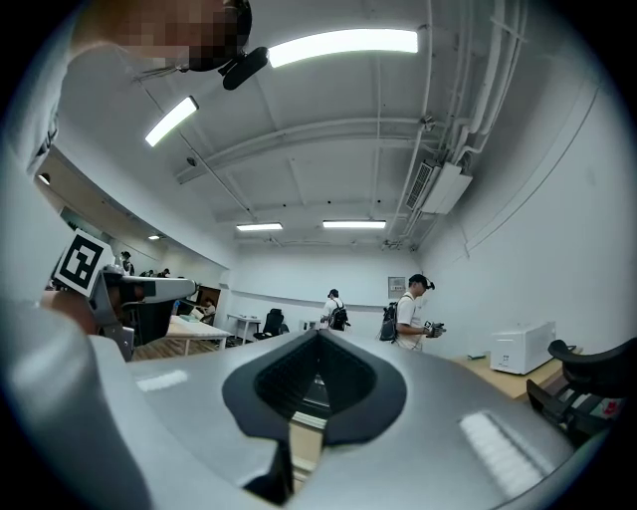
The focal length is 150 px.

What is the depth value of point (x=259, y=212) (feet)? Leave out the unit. 12.3
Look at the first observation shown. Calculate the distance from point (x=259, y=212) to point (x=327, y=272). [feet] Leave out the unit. 8.1
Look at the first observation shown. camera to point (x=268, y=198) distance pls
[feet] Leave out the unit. 10.8
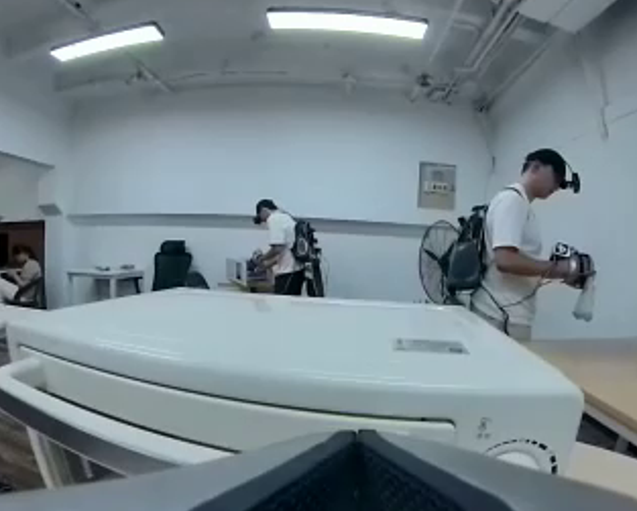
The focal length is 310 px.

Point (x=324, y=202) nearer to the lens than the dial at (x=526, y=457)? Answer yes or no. No
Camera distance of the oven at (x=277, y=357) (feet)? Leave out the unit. 0.6
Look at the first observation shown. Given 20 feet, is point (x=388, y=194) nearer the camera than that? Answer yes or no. Yes
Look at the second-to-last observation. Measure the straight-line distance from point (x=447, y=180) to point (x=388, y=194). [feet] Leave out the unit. 4.2
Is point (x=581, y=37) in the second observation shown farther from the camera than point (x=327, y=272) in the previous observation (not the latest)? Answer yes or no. No
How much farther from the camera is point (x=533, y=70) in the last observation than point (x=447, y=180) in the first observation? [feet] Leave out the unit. 2.8
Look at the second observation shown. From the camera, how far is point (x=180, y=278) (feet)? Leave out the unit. 11.9
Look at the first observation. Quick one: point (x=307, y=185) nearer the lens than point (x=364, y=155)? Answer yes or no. No
